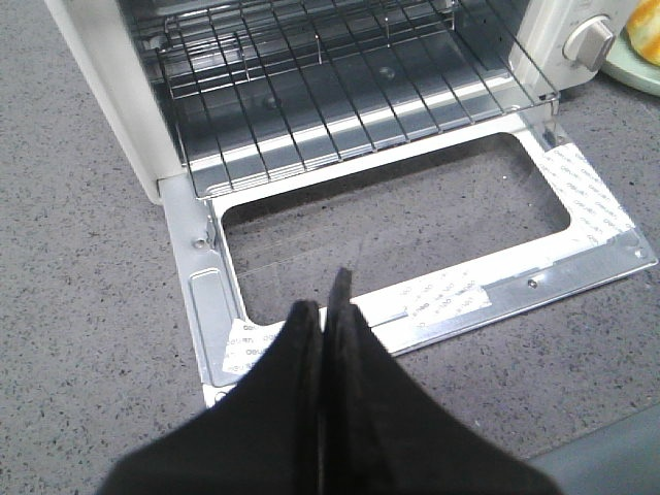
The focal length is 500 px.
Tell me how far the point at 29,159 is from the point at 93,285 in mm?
136

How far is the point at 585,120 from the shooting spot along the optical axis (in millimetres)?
427

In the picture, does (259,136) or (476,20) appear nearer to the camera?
(259,136)

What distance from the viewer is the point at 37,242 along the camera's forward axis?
363mm

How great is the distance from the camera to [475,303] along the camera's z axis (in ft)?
0.984

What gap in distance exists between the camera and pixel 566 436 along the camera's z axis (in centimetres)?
29.4

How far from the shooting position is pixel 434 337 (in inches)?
11.48

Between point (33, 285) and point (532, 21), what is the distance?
0.389 meters

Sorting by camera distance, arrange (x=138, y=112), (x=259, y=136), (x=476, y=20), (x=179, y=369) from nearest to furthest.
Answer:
(x=138, y=112) → (x=179, y=369) → (x=259, y=136) → (x=476, y=20)

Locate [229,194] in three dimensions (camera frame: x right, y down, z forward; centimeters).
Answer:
(-6.7, -2.0, 33.6)

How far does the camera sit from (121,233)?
367mm

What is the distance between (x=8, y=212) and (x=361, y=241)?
261mm

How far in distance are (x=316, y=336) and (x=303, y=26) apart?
0.364 meters

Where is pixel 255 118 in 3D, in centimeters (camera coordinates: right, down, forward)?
(-5.5, -7.8, 37.1)

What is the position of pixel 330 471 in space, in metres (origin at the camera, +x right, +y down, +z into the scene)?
(0.000, 0.043, 0.089)

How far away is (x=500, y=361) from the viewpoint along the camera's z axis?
31.7 centimetres

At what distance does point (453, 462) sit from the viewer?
0.199ft

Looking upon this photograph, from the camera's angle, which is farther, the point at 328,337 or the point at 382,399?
the point at 328,337

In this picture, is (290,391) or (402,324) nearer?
(290,391)

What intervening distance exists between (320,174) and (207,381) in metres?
0.150

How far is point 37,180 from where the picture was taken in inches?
15.51

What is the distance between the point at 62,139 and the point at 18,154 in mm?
35

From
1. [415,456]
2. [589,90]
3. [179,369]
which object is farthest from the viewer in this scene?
[589,90]
